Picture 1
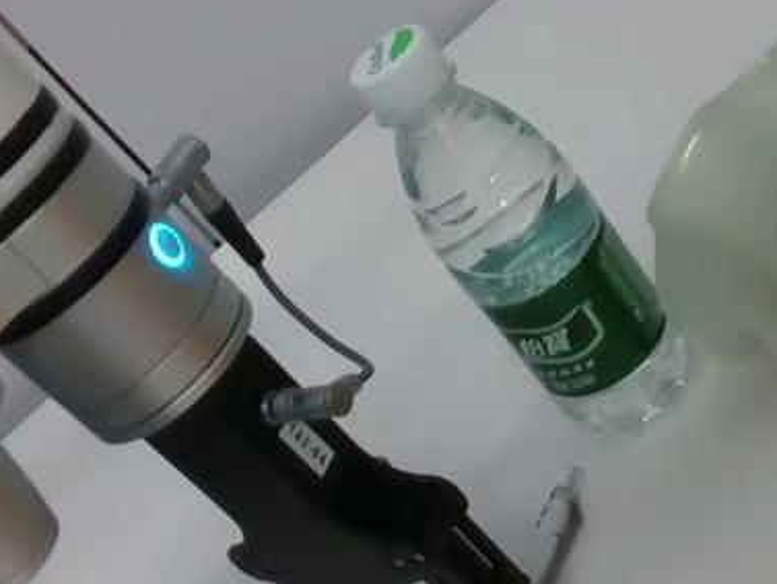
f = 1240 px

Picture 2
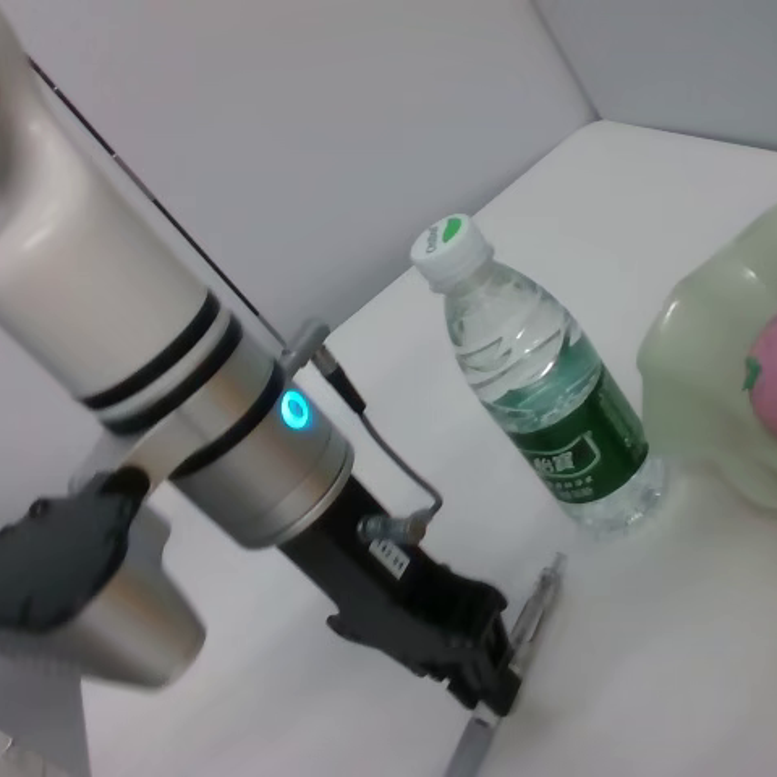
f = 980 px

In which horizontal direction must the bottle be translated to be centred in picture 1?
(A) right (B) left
(B)

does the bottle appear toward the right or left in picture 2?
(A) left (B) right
(B)

